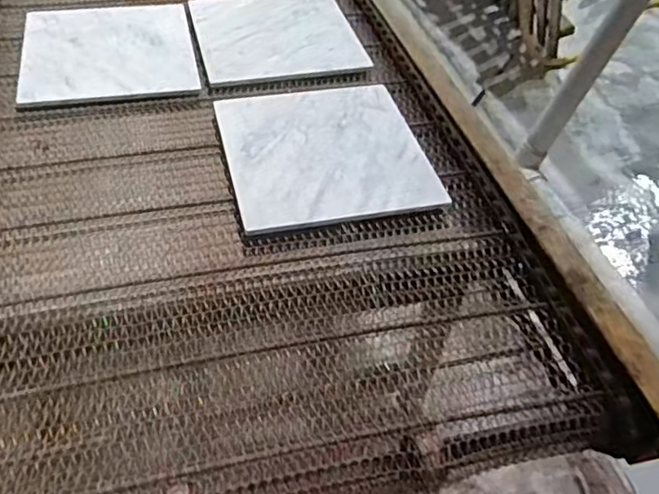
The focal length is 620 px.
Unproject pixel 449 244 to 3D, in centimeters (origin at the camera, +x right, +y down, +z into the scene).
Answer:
(16.3, -0.4, 86.6)

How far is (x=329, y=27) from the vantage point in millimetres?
1195

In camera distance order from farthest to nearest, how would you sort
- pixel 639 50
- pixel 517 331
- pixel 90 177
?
pixel 639 50, pixel 90 177, pixel 517 331

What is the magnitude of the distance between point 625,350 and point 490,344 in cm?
15.9

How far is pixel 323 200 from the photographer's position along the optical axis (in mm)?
877

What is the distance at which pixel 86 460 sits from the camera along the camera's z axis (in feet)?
2.036

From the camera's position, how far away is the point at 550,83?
2332mm

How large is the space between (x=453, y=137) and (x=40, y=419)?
721 millimetres

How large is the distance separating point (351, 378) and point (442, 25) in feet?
7.602

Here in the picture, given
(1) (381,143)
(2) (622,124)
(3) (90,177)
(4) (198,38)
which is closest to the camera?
(3) (90,177)

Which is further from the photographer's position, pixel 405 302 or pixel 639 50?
pixel 639 50

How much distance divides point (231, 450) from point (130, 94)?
2.078ft

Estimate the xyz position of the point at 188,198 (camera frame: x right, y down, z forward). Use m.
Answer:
(-0.205, -0.071, 0.882)

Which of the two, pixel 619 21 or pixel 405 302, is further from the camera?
pixel 619 21

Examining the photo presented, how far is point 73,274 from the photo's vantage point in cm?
77.4

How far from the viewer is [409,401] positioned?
0.705 meters

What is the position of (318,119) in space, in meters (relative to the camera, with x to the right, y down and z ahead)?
(-0.020, -0.209, 1.004)

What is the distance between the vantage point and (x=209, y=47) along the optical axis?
43.80 inches

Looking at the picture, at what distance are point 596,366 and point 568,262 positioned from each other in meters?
0.151

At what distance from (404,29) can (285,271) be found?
67.4 centimetres

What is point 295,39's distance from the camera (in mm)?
1153

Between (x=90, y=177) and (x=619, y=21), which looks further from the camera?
(x=619, y=21)

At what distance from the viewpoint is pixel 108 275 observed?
777 mm
